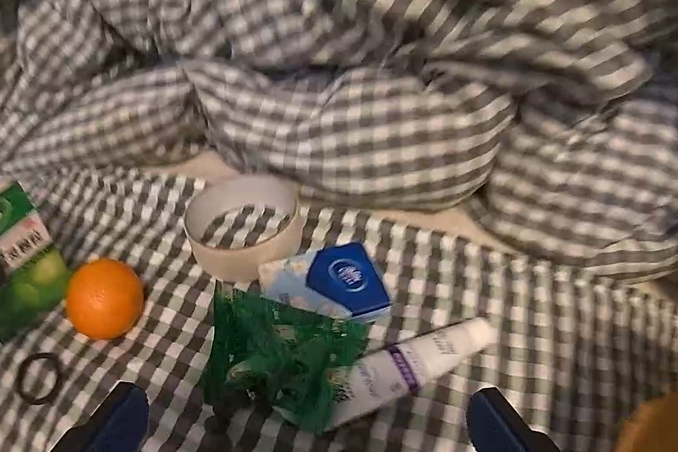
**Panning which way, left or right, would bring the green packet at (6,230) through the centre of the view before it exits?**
left

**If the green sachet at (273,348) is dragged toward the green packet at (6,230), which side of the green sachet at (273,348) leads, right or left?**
left

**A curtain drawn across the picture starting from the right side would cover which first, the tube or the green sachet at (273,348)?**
the tube

